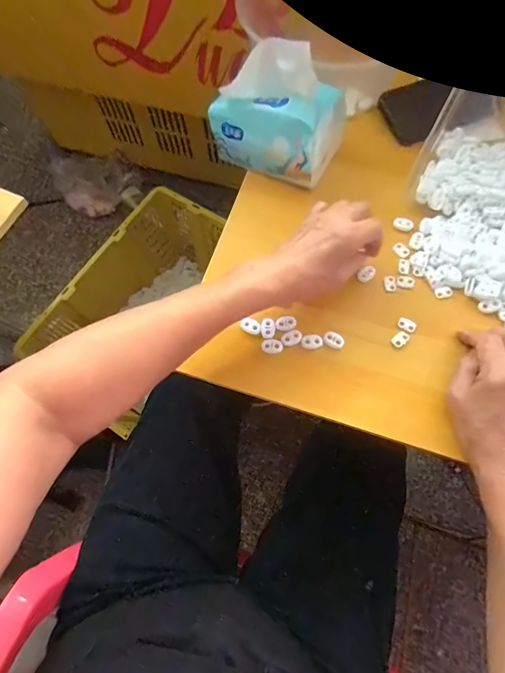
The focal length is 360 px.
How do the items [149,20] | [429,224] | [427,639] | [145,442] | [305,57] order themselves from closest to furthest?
[305,57] → [429,224] → [145,442] → [149,20] → [427,639]

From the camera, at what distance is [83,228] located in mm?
1070

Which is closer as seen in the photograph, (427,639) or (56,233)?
(427,639)

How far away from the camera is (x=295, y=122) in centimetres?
40.0

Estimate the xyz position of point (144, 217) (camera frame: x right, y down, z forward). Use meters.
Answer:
(-0.243, -0.270, 0.816)

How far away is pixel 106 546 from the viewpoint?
16.74 inches

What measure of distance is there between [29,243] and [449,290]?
1067mm

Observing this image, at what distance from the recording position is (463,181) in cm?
42.7

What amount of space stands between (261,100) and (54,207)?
0.874 metres

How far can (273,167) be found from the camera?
0.451 m

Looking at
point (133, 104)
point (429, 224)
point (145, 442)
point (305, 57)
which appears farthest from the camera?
point (133, 104)

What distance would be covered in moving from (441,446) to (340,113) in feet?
1.299

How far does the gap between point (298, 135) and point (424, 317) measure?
248mm

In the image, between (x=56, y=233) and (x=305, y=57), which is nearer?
(x=305, y=57)

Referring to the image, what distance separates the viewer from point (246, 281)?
317mm

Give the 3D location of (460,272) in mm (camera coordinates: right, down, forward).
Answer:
(230, -71, 399)

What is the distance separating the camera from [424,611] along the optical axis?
747 millimetres

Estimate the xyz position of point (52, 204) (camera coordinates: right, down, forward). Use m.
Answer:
(-0.582, -0.387, 1.056)

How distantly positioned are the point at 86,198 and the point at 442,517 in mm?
1251

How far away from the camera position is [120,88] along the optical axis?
3.081 ft

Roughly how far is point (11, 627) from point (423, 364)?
0.490 metres

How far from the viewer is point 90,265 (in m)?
0.762
